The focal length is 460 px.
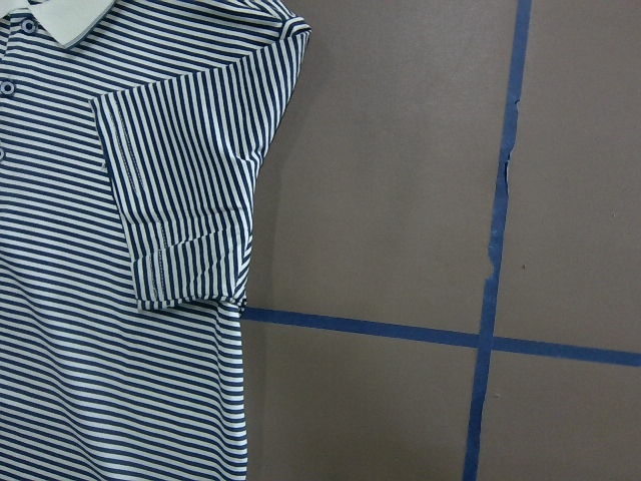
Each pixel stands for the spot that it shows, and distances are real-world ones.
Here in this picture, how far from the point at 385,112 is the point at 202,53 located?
0.472 feet

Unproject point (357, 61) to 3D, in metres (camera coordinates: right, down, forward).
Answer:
(0.026, -0.132, 0.346)

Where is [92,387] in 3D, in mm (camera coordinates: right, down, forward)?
(-167, 108, 337)

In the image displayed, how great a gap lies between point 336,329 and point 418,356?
2.47 inches

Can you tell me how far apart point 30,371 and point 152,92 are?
22.5 cm

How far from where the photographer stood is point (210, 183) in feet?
1.086

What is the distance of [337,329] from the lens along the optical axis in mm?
340

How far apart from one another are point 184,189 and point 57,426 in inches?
7.79

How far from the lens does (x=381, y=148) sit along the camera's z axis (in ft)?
1.125

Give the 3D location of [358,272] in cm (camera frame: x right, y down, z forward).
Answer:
(2.7, 2.4, 34.1)

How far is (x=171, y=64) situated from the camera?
0.348 meters

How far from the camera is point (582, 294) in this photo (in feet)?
1.099

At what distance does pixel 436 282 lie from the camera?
0.339 metres

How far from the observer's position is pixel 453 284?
33.8cm

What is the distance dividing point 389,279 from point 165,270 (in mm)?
161

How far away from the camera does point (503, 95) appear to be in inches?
13.41

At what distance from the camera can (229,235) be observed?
1.069ft

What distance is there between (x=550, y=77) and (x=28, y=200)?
397mm
